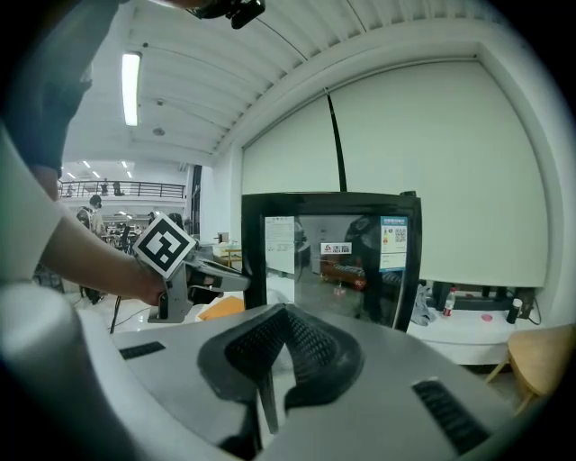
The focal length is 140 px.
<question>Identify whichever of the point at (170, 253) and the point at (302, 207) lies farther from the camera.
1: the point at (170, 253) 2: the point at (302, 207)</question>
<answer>2</answer>
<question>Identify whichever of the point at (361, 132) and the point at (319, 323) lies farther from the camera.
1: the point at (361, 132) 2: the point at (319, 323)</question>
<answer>1</answer>
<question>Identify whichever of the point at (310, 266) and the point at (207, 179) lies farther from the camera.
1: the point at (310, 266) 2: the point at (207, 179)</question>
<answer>2</answer>
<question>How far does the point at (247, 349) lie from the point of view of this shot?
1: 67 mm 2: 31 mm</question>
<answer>1</answer>
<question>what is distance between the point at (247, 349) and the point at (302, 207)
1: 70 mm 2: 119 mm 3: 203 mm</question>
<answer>3</answer>
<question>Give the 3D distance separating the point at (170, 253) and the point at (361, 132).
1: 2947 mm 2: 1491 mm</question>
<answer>2</answer>
